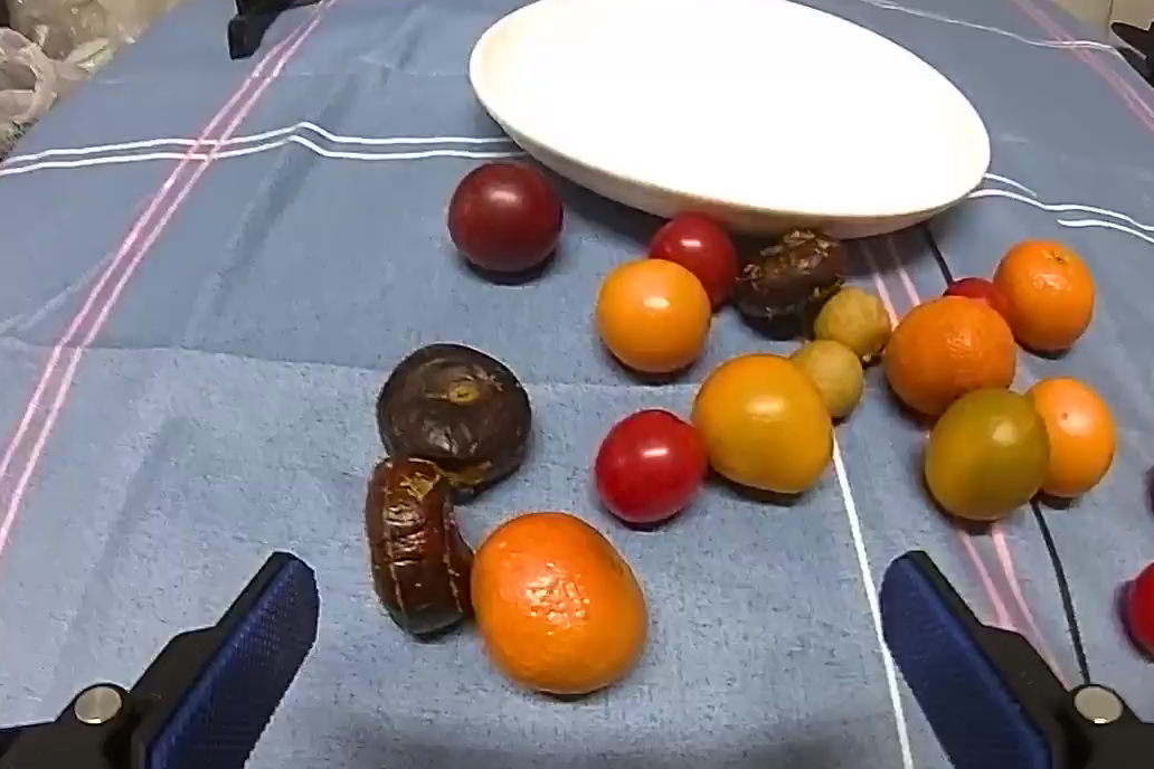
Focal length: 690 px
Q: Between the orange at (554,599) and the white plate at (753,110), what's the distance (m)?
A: 0.291 m.
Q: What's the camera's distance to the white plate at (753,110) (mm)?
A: 341 mm.
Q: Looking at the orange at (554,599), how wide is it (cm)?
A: 3.6 cm.
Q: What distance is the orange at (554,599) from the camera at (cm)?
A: 13.7 cm.
